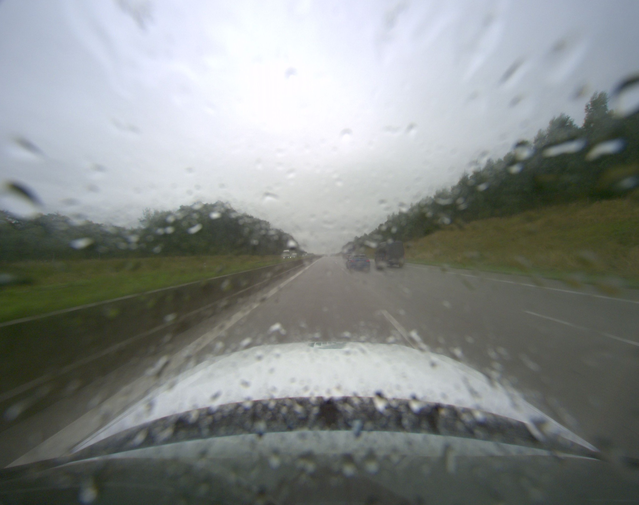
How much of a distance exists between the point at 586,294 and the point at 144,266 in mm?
44181

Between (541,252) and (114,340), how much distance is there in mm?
25311

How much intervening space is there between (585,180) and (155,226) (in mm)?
77064

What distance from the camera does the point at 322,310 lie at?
6.36 metres

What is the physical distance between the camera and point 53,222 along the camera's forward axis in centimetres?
3862

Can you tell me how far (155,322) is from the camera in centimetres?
412

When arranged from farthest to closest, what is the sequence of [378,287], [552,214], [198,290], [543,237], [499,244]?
[552,214]
[499,244]
[543,237]
[378,287]
[198,290]

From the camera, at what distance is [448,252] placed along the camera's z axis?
108 feet

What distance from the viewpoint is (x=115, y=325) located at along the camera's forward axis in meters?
3.40

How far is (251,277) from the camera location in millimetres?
9412

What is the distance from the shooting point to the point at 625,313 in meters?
5.69

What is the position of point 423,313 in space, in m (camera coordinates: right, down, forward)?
(2.42, 1.51, 5.84)

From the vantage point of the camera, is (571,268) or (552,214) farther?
(552,214)

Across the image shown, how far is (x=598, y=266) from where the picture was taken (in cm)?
1330

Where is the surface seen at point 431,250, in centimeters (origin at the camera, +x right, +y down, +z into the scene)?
(1737, -2, 3861)

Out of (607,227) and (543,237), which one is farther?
(543,237)

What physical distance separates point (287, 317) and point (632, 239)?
68.0 feet

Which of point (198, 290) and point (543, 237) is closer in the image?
point (198, 290)

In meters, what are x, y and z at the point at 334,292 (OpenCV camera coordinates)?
(0.39, 1.59, 9.26)

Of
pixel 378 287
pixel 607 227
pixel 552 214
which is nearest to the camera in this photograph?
pixel 378 287

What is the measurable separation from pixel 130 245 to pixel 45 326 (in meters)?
57.8

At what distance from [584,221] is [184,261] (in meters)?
56.7

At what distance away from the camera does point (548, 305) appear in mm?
6564
